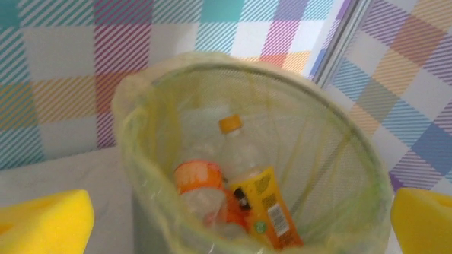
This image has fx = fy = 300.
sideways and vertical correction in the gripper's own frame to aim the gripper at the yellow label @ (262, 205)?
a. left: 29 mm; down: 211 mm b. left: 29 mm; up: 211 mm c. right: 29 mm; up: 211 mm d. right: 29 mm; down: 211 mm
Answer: d
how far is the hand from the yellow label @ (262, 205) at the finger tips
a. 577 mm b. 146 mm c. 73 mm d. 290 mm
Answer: d
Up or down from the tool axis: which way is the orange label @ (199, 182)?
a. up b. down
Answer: b
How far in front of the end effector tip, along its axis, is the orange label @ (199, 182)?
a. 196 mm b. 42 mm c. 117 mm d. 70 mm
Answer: a
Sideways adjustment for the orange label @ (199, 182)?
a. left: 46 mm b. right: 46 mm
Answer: a
